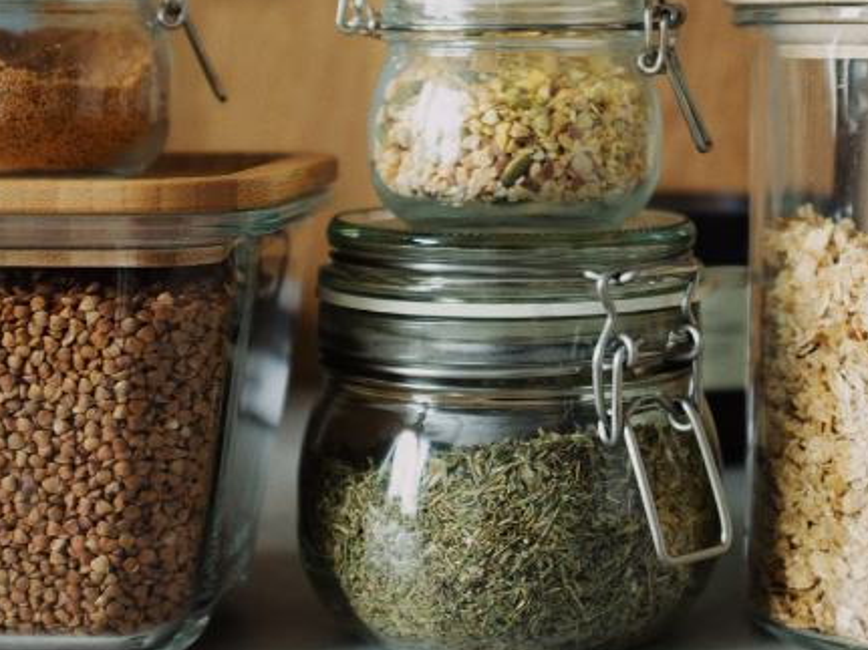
### Give the 3D distance separating the small clamp-top jar at 512,439 and the point at 188,494. I need it in inches. Roughly is fine.
3 in

### Estimate how far from the lens the small clamp-top jar at 512,439 is. I need it in inches. Roughly is fine.
24 in

### Give me the depth of the clear glass lid at 508,298. I need it in inches. Roughly is fine.
24 in

### What is the true 3D distance from the point at 834,367 to the clear glass lid at 508,298 (inches)? Roughly is fine.
4 in

### distance from camera to the point at 395,383 (inches)? Roughly is fine.
24 in

### does the camera sit more than 51 in from the point at 834,367
Yes or no?
no

### I'm wondering how far the point at 794,306 is from the point at 395,383. I need it in inches. Roughly is fine.
4 in

### What distance is the point at 794,306 from the camera at (inches)? Roughly is fine.
25 in

